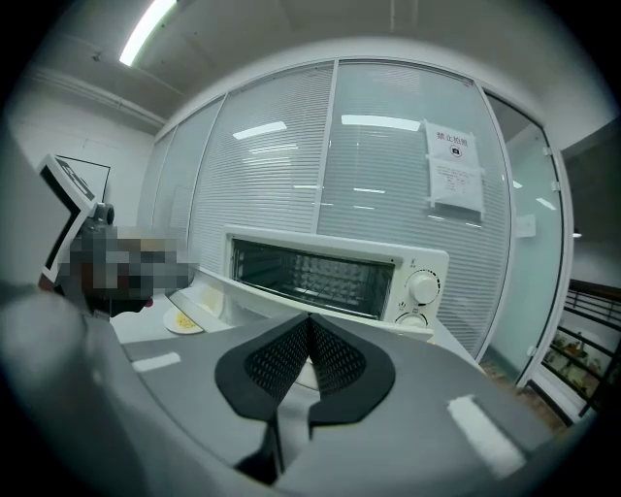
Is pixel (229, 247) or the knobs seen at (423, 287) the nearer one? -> The knobs seen at (423, 287)
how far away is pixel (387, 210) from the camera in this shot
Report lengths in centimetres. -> 61.1 centimetres
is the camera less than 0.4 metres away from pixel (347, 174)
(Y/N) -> N
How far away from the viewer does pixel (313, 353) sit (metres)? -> 0.093 metres
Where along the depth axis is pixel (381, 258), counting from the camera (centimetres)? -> 19.9 centimetres
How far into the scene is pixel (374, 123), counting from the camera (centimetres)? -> 61.0 centimetres
